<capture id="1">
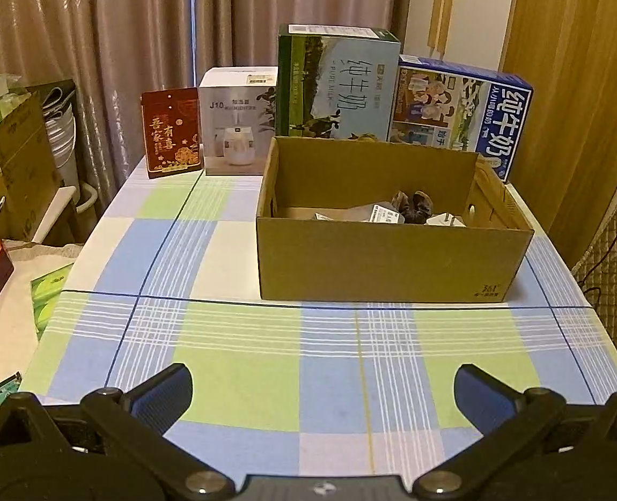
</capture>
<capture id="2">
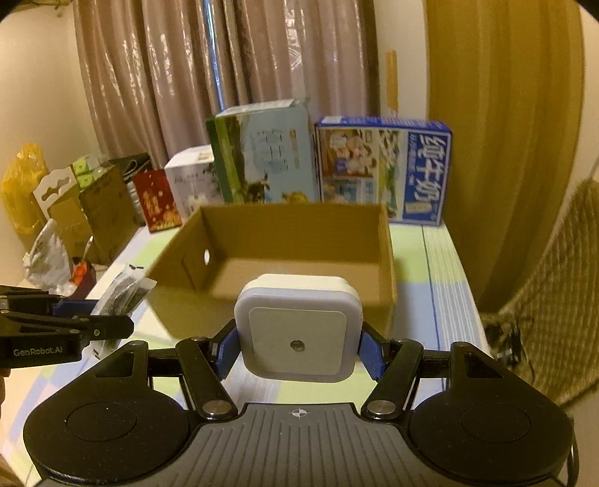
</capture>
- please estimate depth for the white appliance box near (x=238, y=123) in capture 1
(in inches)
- Somewhere near 27.0 in.
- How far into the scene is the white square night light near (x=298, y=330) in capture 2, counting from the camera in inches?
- 4.7 in from the camera.
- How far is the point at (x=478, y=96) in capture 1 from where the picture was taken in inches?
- 26.8 in or so.
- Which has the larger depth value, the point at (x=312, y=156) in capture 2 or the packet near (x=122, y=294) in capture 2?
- The point at (x=312, y=156) in capture 2 lies farther out.
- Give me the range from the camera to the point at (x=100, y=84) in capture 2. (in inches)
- The point at (x=100, y=84) in capture 2 sits about 49.9 in away.
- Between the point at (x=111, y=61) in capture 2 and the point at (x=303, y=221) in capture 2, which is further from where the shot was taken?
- The point at (x=111, y=61) in capture 2 is farther.
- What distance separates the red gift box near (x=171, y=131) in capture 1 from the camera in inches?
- That's 27.3 in.
